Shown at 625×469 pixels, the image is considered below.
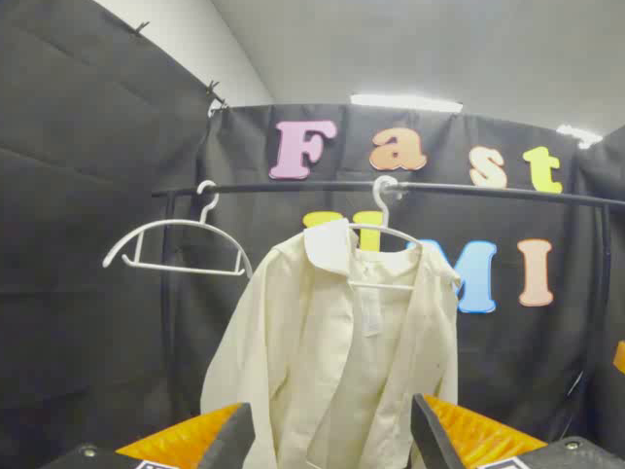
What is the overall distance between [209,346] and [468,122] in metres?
1.665

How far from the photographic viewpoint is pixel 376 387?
50.0cm

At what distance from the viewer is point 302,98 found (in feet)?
10.705

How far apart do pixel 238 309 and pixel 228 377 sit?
0.349 ft

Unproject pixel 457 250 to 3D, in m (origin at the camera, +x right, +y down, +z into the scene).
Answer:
(0.584, 0.069, 1.155)

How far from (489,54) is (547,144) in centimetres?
155.4

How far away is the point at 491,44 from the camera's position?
184.5cm

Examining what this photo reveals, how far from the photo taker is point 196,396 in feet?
3.506

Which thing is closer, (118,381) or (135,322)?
(118,381)

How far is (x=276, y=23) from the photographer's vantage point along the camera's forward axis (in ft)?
7.083

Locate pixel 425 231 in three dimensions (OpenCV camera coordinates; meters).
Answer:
(0.455, -0.019, 1.197)

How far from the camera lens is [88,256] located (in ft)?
2.580

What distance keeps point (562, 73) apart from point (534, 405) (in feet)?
10.001

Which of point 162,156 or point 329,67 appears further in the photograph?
point 329,67

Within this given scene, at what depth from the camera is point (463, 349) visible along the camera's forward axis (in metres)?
1.040

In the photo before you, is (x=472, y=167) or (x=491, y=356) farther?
(x=472, y=167)

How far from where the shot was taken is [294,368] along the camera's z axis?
0.393 m

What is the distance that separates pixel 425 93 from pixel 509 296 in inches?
102.27

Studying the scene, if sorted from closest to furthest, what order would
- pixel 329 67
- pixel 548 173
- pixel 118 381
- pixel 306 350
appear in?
pixel 306 350, pixel 118 381, pixel 548 173, pixel 329 67

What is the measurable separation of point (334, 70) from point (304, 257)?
2989mm

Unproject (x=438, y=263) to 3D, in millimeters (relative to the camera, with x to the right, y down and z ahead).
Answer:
(229, 58, 527)

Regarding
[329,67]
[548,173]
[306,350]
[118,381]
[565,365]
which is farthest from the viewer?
[329,67]

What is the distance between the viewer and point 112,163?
2.948 feet
